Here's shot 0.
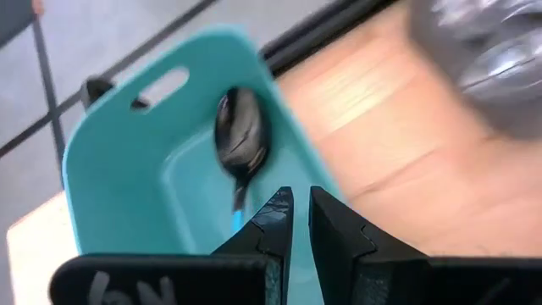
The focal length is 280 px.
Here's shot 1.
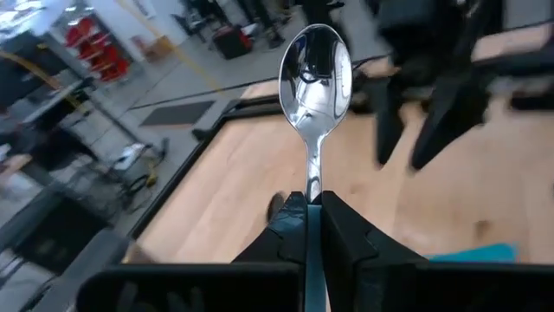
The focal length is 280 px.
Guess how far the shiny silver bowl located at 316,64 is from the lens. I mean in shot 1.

about 0.114 m

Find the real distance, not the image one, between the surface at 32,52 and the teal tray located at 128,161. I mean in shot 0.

about 2.201 m

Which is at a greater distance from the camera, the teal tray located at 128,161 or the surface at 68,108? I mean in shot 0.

the surface at 68,108

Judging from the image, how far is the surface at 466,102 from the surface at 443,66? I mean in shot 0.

about 0.031 m

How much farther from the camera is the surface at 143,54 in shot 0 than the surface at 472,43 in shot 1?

1.195 m

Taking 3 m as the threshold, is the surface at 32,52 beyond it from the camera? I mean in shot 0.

no

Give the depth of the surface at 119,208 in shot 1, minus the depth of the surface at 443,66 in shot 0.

2.481 m

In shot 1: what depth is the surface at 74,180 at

about 3.049 m

